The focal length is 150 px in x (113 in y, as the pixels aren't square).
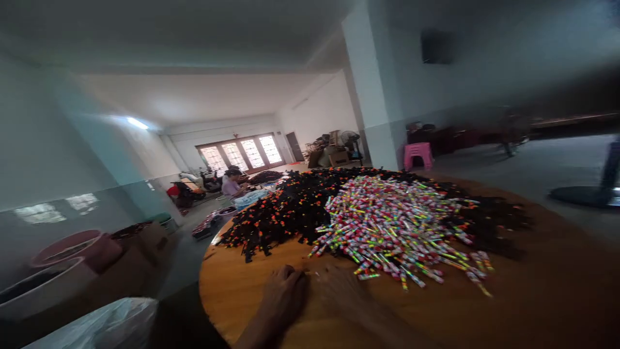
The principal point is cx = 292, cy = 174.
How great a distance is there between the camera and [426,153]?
2.394 metres

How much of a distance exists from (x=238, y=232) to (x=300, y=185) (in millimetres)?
394

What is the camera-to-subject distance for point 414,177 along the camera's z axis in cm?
69.3

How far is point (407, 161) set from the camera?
9.025 feet

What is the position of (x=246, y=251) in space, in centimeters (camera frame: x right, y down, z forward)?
(-17.2, 38.1, 56.1)

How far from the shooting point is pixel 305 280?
390mm

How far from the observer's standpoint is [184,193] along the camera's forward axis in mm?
5755

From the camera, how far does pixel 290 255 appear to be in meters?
0.498

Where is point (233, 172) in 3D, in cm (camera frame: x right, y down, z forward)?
(-103.1, -4.5, 259.6)

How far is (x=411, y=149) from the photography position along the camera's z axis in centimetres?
259.9

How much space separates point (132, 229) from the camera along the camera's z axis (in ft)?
6.755

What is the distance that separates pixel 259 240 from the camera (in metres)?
0.595

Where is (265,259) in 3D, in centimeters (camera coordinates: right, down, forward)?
(-9.3, 38.2, 51.2)
